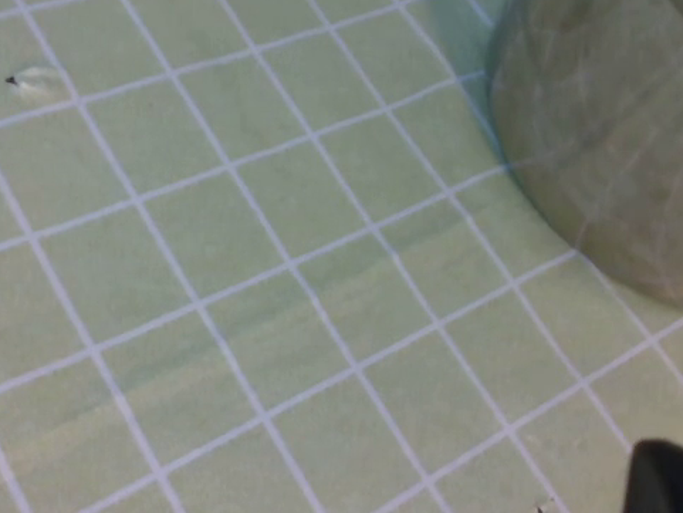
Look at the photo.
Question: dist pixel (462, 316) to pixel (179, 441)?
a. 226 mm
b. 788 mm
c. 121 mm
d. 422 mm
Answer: c. 121 mm

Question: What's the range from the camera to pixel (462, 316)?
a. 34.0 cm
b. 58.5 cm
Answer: a. 34.0 cm

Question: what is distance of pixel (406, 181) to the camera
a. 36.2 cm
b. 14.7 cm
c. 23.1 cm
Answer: a. 36.2 cm

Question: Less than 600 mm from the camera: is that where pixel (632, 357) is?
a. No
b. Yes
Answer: b. Yes

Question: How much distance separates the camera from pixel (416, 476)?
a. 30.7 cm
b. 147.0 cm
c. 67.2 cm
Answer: a. 30.7 cm

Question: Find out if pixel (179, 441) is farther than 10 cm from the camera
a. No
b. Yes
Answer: b. Yes

